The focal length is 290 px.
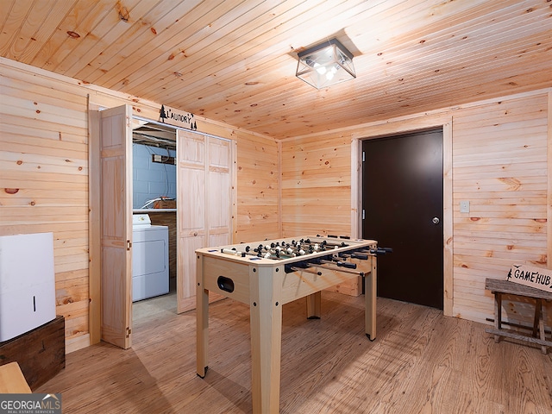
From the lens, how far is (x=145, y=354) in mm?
2340

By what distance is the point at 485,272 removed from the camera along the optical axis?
9.59 ft

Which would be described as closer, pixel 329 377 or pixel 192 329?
pixel 329 377

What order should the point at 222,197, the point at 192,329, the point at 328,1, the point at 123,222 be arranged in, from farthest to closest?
1. the point at 222,197
2. the point at 192,329
3. the point at 123,222
4. the point at 328,1

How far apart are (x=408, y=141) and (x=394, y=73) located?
4.54ft

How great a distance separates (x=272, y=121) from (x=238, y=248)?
6.50 feet

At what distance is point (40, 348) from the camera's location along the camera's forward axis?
1933mm

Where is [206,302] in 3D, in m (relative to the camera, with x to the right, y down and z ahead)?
(-0.50, 0.69, 2.09)

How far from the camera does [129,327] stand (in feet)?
7.93

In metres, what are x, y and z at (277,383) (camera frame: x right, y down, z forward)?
(0.01, 1.00, 1.62)

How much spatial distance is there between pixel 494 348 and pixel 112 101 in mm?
3981

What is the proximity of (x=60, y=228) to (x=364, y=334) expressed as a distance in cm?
278

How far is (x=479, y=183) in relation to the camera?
9.66 feet

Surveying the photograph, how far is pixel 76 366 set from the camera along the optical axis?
7.01 feet

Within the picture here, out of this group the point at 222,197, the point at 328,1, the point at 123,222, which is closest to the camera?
the point at 328,1

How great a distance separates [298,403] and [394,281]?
2.35 metres

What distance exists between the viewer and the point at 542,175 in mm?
2650

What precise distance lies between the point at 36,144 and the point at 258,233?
8.83 feet

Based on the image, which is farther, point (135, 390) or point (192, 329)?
point (192, 329)

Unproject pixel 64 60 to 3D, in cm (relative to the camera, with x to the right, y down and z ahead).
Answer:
(-155, -107, 210)

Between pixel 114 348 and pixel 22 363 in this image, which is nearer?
pixel 22 363

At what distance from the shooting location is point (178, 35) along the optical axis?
5.95ft

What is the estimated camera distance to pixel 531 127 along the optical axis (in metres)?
2.70
